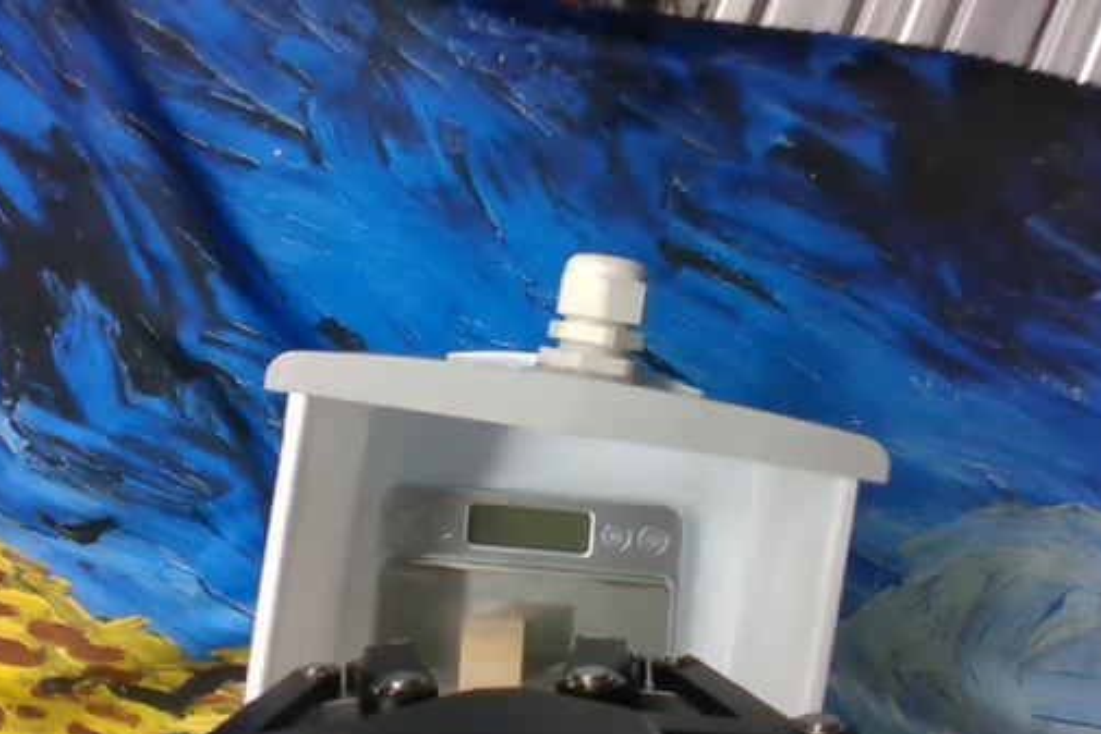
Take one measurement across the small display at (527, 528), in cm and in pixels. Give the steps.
True span ≈ 4.1 cm
Edges: (470, 523), (589, 534)
Span in the image = sqrt((589 - 470)^2 + (534 - 523)^2) = 120 px
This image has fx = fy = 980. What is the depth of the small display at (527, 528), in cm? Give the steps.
Depth = focal length * true span / span in the image = 980 * 4.1 / 120 = 33.5 cm
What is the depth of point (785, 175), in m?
0.441
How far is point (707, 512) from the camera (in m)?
0.340
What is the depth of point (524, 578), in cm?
33.4
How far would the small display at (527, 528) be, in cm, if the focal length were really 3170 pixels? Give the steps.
Depth = focal length * true span / span in the image = 3170 * 4.1 / 120 = 108.3 cm
